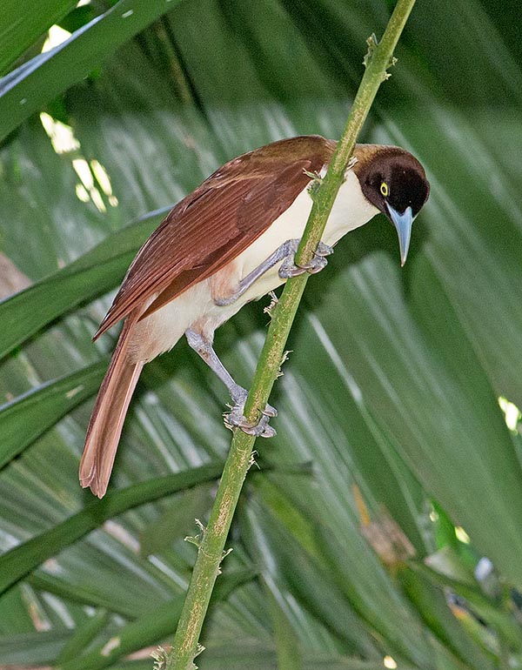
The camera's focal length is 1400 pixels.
> Find the depth of the bird at (236, 265).
[A] 86.1 centimetres
[B] 58.1 centimetres
[A]
